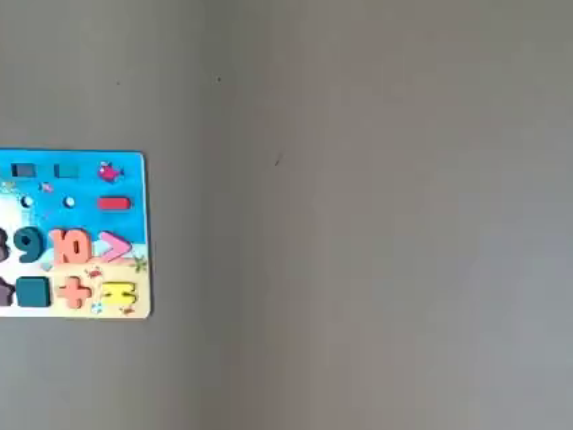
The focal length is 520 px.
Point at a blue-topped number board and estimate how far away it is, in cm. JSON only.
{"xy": [12, 232], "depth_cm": 55.1}
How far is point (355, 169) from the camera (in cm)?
54.7
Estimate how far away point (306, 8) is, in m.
0.52
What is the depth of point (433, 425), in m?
0.59
